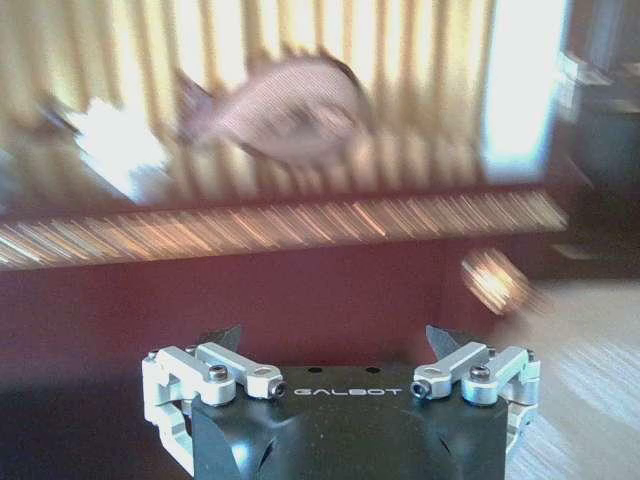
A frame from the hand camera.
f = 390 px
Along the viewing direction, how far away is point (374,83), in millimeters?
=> 2288 mm
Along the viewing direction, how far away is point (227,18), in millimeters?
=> 2029 mm
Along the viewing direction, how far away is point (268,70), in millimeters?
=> 1683 mm
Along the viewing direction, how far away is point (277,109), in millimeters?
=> 1728 mm
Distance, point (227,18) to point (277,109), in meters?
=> 0.717 m
